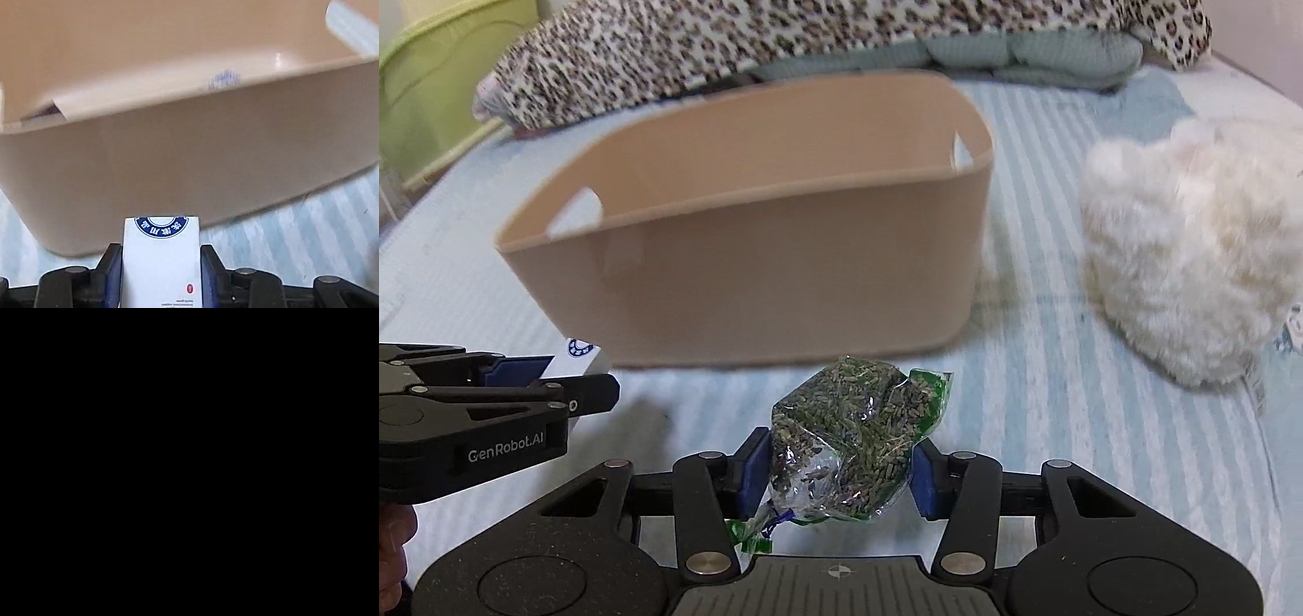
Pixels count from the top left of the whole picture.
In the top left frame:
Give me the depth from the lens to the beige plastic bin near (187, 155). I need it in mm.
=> 178 millimeters
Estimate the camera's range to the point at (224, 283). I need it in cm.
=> 10.3 centimeters
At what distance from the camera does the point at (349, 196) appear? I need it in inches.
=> 10.5 inches
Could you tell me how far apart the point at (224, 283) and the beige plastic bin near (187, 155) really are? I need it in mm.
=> 84 millimeters
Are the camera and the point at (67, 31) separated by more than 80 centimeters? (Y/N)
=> N
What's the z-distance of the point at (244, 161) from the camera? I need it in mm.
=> 198 millimeters
